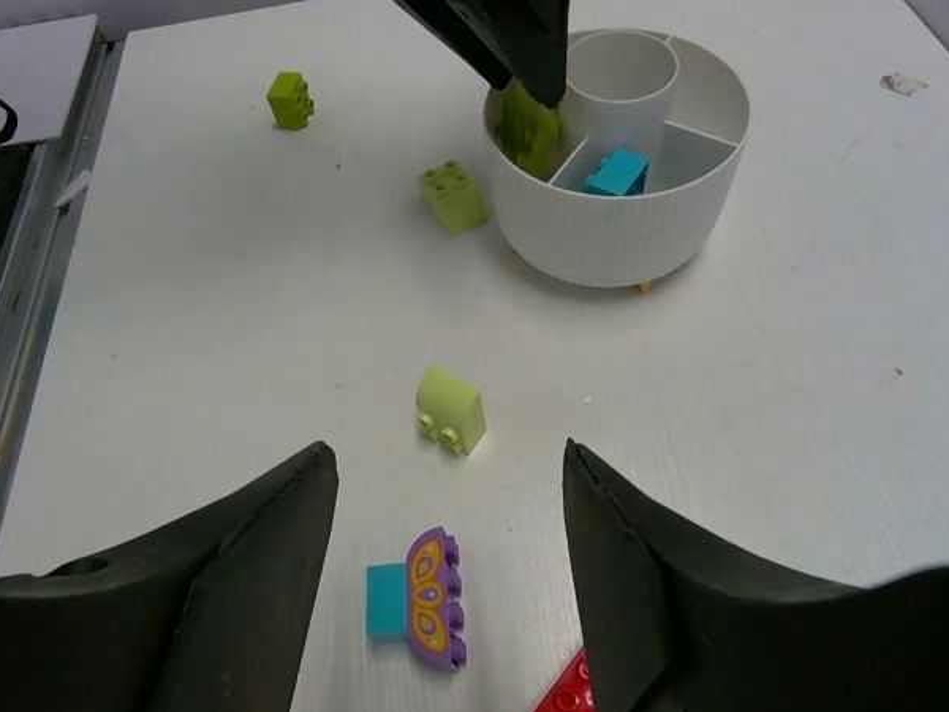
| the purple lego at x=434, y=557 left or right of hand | left |
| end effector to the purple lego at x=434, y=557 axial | 4.3 cm |
